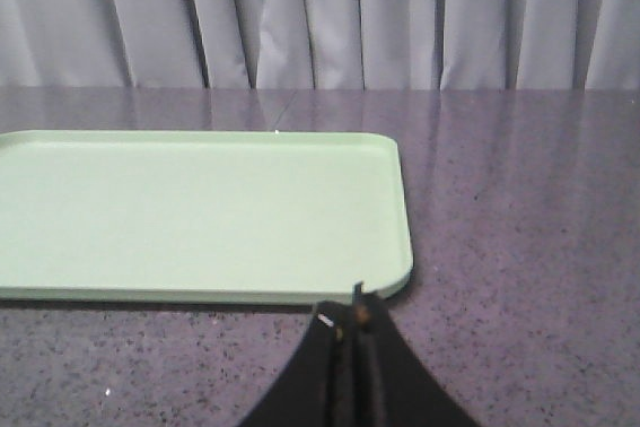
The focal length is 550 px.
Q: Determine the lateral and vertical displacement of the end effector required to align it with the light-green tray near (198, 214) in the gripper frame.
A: 10.4 cm to the left, 8.3 cm down
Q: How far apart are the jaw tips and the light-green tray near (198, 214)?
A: 29.3 cm
